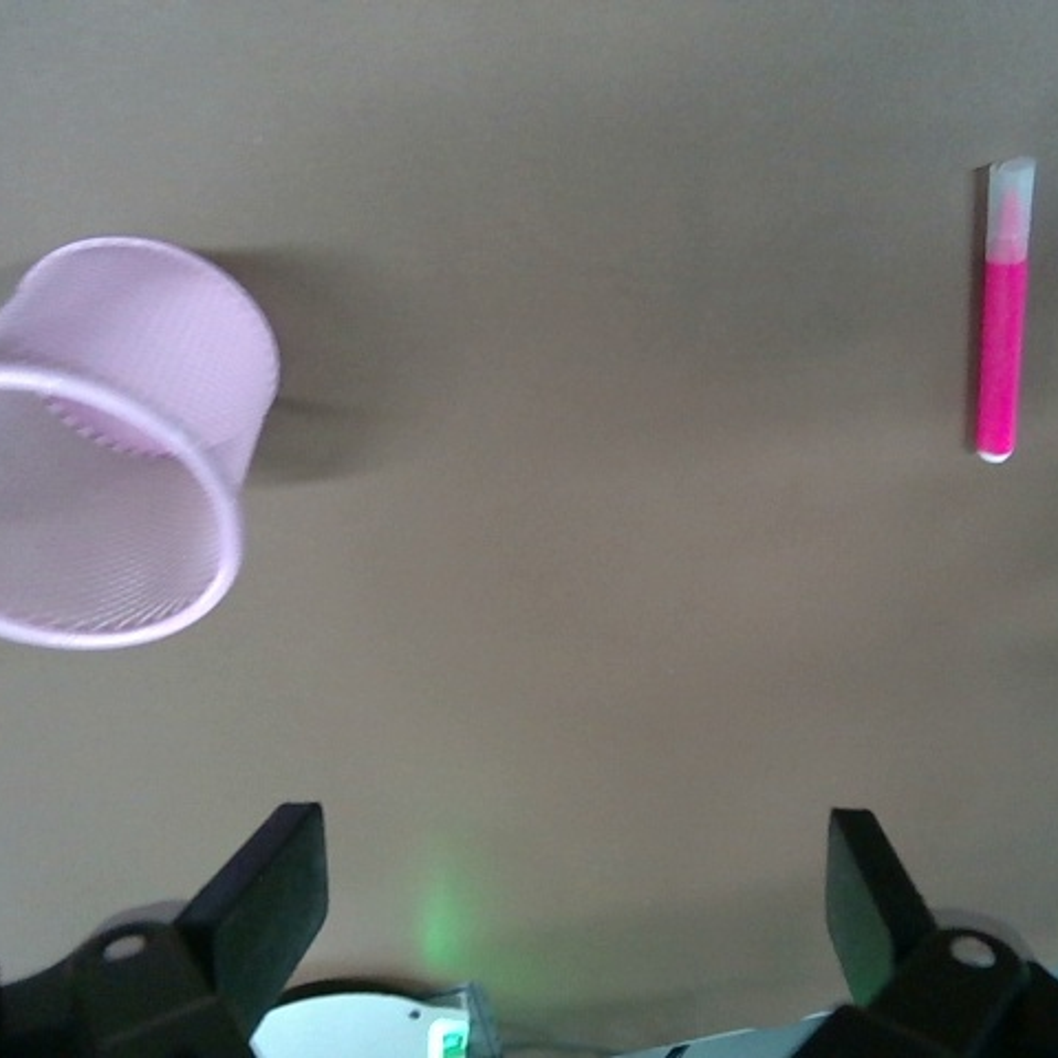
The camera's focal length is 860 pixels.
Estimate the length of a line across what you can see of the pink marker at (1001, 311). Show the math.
Actual span ≈ 12.7 cm
Endpoints: (992, 462), (1012, 160)
Apparent span = √((1012 - 992)² + (462 - 160)²) = 303 px
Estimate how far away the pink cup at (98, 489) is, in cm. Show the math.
Actual span ≈ 12.9 cm
Endpoints: (98, 239), (98, 646)
Apparent span = 646 - 239 = 407 px
Depth = focal length · actual span / apparent span = 860 · 12.9 / 407 = 27.3 cm
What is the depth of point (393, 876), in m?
0.515
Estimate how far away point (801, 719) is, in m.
0.490
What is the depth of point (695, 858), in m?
0.564
